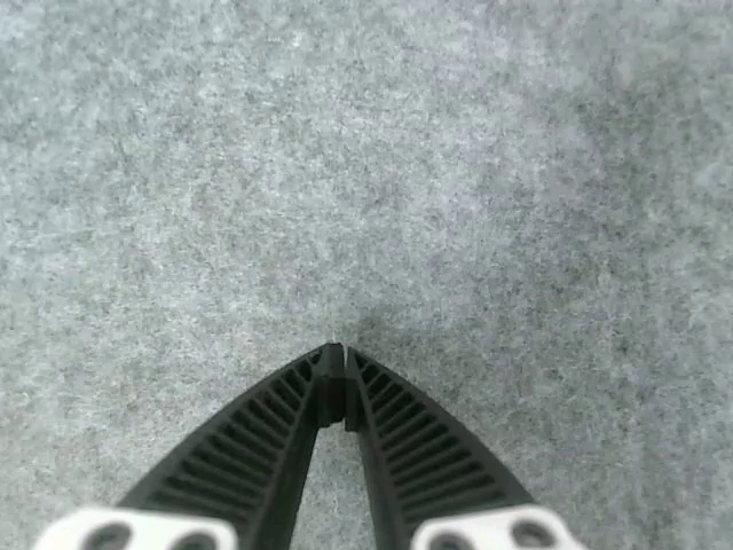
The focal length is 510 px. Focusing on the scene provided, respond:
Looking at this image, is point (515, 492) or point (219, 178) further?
point (219, 178)

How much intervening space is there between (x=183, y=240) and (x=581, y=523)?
130 millimetres

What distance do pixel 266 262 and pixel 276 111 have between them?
4.3 cm

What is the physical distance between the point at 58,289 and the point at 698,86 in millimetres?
187

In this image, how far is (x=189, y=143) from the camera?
5.76 inches

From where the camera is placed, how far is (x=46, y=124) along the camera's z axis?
147 mm

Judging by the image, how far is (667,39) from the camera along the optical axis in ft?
0.484

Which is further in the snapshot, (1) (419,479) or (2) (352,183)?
(2) (352,183)

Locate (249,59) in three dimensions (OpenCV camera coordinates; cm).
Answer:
(-3.7, -6.2, 14.9)

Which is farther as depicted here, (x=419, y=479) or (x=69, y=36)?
(x=69, y=36)

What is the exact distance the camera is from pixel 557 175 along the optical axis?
145mm

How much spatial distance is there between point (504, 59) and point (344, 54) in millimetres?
46

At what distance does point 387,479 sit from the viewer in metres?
0.085

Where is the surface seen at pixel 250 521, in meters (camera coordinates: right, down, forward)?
(-0.019, 0.036, 0.076)

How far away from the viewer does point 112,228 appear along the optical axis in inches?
5.66

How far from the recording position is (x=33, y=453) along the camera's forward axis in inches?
5.42

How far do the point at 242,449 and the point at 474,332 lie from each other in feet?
0.238

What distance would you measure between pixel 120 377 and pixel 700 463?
0.156 meters

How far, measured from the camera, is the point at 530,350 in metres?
0.139

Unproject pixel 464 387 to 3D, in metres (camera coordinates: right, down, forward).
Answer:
(0.023, 0.030, 0.138)

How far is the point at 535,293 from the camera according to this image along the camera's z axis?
0.141 metres
